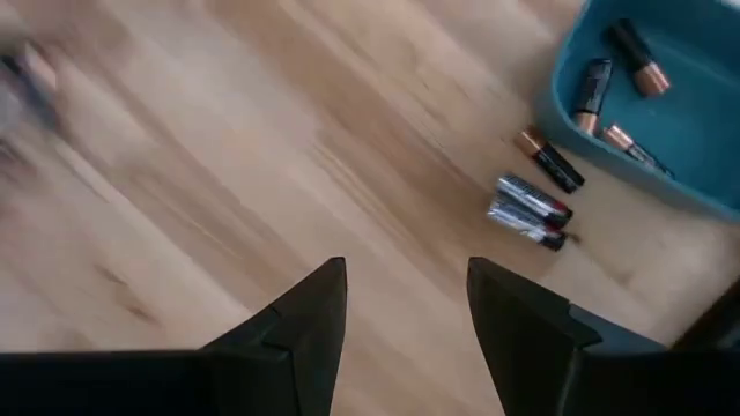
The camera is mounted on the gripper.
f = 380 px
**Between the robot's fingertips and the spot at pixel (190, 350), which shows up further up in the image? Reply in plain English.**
The robot's fingertips are further up in the image.

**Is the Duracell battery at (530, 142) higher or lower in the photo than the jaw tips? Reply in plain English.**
In the photo, the Duracell battery at (530, 142) appears higher than the jaw tips.

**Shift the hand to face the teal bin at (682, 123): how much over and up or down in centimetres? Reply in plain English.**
The planar move that aligns the end effector with the teal bin at (682, 123) is 17.3 centimeters right and 2.6 centimeters up.

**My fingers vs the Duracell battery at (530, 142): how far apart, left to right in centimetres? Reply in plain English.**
The lateral move that lines the hand up with the Duracell battery at (530, 142) is 8.4 centimeters right.

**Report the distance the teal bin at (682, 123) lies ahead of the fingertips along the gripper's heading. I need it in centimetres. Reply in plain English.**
For the fingertips to be even with the teal bin at (682, 123), the arm must advance 13.3 centimeters.

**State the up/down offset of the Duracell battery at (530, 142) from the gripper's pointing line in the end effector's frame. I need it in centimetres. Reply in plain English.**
To line the gripper up with the Duracell battery at (530, 142) in its own frame, it must move 1.3 centimeters up.

